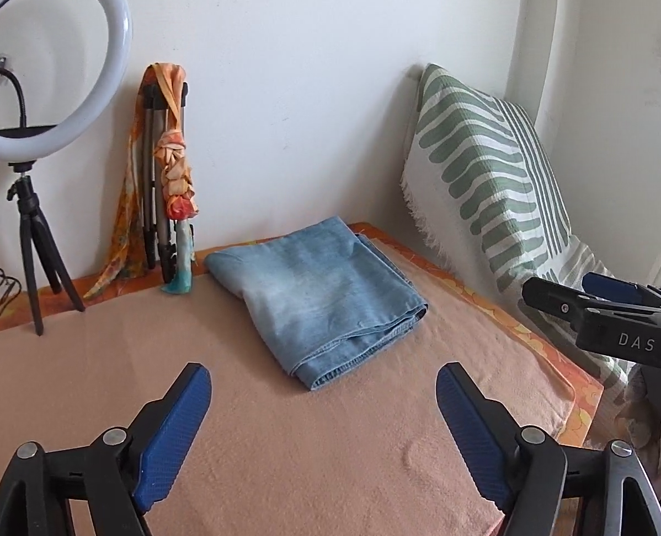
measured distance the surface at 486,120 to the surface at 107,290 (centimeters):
85.6
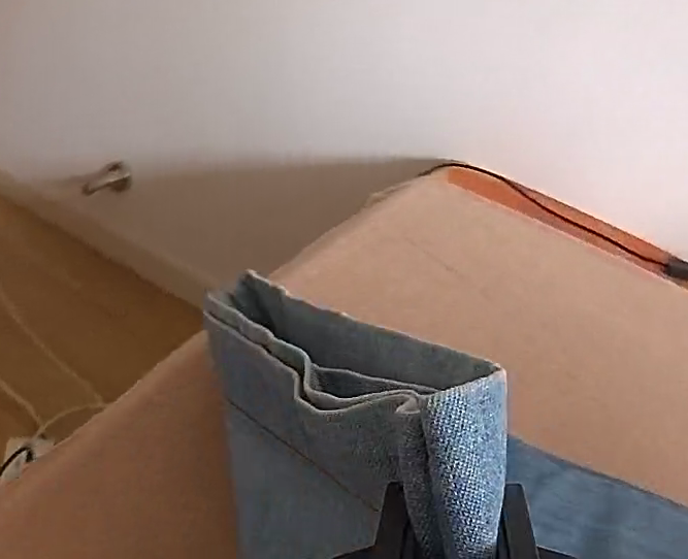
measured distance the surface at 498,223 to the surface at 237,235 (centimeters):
42.2
